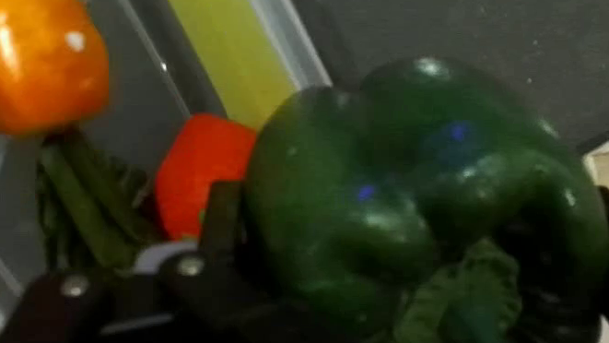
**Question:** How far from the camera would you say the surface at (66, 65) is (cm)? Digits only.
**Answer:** 20.2

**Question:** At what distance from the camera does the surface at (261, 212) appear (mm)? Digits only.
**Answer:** 137

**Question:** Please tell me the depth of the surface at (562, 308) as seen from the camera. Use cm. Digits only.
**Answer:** 13.7

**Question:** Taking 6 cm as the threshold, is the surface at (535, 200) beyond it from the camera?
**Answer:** Yes.

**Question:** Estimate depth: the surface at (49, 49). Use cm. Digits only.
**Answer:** 19.9

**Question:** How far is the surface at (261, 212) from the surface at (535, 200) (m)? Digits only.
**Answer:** 0.053

